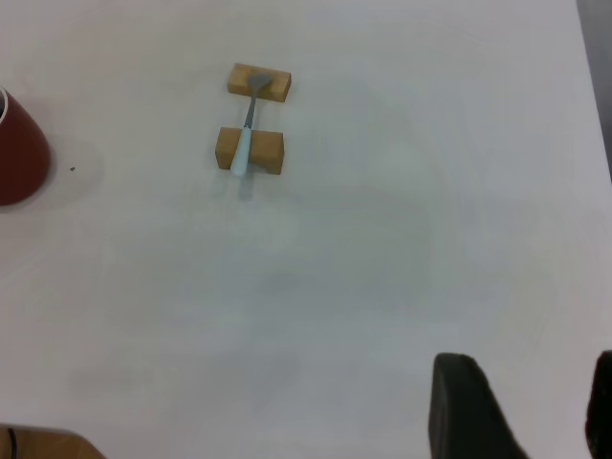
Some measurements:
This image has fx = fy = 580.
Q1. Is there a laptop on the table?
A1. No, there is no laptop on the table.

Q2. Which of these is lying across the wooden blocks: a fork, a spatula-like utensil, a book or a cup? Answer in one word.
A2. Utensil

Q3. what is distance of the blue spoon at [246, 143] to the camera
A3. 0.507 m.

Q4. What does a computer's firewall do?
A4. Blocks unwanted network traffic

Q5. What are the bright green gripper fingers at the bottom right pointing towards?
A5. The gripper fingers are black, not green.

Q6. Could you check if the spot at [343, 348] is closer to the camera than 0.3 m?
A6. No.

